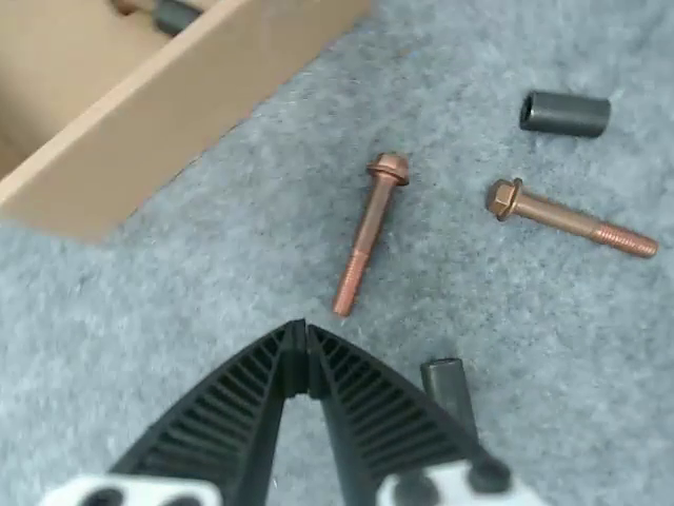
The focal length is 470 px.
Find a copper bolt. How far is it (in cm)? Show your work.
Position in the image: (507, 199)
Edge pixels: (489, 194), (634, 232)
Apparent size = √((634 - 489)² + (232 - 194)²) = 150 px
Real size ≈ 6.6 cm
Depth = focal length · real size / apparent size = 470 · 6.6 / 150 = 20.7 cm
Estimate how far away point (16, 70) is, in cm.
24.7
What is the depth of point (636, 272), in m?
0.214
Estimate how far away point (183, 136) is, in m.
0.208
